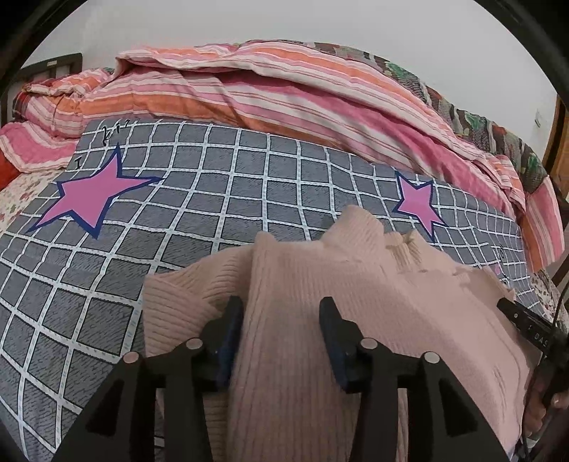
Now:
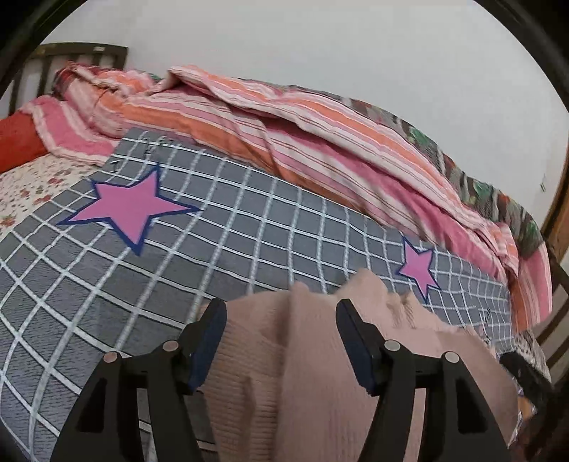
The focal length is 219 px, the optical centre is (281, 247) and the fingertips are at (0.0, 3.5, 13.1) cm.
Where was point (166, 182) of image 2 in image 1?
[128, 161]
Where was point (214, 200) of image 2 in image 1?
[177, 165]
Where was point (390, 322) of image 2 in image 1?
[393, 267]
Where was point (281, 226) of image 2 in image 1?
[252, 176]
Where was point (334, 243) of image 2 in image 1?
[315, 185]
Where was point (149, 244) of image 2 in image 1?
[107, 224]
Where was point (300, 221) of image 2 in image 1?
[273, 168]
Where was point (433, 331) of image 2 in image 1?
[445, 273]
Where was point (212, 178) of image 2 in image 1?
[172, 145]
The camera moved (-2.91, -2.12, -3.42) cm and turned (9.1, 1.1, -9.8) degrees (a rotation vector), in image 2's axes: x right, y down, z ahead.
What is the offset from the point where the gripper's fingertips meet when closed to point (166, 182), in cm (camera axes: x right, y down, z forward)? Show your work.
Match in image 1: (128, 161)
Lens distortion: too large to triangulate
Estimated depth ≈ 28.5 cm
Right of the camera ≈ -17.1 cm
Down from the camera ≈ -9.7 cm
Offset = (right, down, depth) - fingertips = (-17.1, -9.7, 28.5) - (0.0, 3.5, 13.1) = (-17.1, -13.2, 15.4) cm
Would the fingertips close on that exact spot? no
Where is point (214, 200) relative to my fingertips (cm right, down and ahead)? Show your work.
Match in image 1: (177, 165)
Lens distortion: too large to triangulate
Estimated depth ≈ 29.5 cm
Right of the camera ≈ -9.4 cm
Down from the camera ≈ -6.6 cm
Offset = (right, down, depth) - fingertips = (-9.4, -6.6, 29.5) - (0.0, 3.5, 13.1) = (-9.4, -10.1, 16.4) cm
Would the fingertips close on that exact spot? no
